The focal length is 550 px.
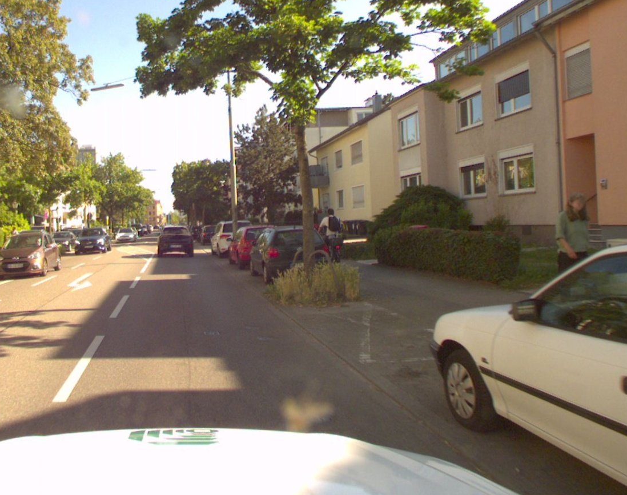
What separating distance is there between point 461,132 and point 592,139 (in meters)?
6.90

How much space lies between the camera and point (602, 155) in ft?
66.2

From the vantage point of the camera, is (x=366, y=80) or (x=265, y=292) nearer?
(x=366, y=80)

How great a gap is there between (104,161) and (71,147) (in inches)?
1983

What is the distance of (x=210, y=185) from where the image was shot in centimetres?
4909

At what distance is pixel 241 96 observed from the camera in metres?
14.3

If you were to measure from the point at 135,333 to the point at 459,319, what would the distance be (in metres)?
4.73

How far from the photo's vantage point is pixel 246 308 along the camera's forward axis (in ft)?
33.6

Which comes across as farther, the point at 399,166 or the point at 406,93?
the point at 399,166

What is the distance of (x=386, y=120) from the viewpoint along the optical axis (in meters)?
39.9

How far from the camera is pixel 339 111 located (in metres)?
58.5

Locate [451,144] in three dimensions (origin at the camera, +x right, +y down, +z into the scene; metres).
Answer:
(6.17, -4.95, 29.19)

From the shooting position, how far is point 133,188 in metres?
70.6

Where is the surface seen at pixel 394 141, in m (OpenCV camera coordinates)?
(4.04, -5.90, 33.00)

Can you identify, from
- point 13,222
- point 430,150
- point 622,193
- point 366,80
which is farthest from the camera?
point 13,222

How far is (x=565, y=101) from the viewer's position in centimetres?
2167

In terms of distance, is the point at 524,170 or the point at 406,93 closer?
the point at 524,170

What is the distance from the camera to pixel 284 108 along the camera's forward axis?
10952 millimetres

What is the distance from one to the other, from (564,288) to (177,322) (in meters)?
6.12

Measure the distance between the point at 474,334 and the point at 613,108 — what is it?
58.1ft

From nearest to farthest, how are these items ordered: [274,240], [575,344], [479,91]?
[575,344]
[274,240]
[479,91]

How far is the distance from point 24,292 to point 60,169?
1739cm

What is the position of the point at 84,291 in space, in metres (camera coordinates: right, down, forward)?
(-5.47, 1.07, 12.41)
